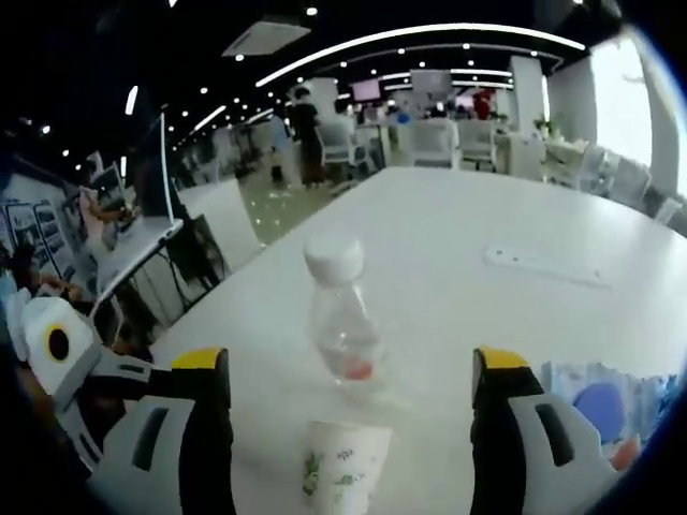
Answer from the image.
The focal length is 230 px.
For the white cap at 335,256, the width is 30 millimetres.
